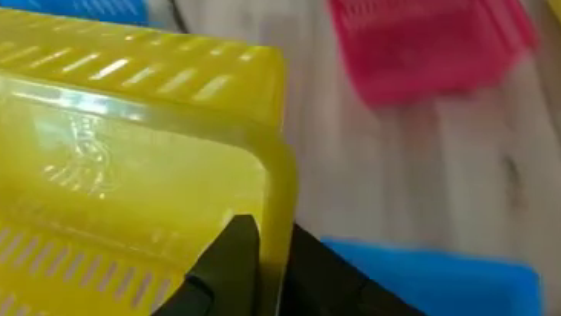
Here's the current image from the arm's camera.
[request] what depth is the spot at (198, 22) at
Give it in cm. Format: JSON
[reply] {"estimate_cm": 54.2}
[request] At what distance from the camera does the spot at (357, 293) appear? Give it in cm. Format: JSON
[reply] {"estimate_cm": 7.2}
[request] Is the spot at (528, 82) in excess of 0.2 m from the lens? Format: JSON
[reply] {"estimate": true}
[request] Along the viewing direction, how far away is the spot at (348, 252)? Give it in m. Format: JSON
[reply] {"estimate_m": 0.364}
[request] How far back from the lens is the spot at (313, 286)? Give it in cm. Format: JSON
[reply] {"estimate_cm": 7.4}
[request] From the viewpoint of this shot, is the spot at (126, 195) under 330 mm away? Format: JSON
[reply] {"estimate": true}
